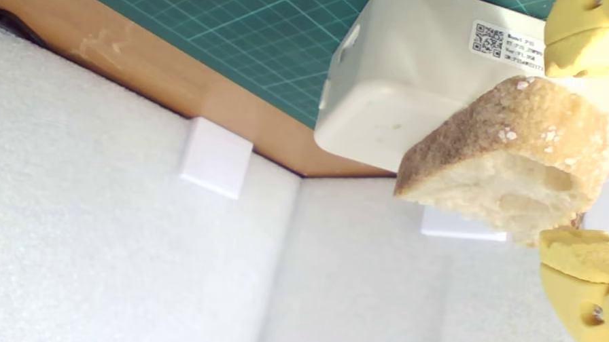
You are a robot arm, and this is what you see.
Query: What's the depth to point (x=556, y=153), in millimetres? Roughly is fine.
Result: 193
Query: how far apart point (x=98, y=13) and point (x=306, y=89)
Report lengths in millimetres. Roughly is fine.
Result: 166
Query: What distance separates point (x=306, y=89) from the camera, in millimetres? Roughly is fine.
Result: 402
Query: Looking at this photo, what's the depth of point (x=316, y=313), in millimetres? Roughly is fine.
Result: 565
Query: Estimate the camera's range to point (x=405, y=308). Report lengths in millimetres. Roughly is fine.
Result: 495
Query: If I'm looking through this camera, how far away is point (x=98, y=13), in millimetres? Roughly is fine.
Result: 364
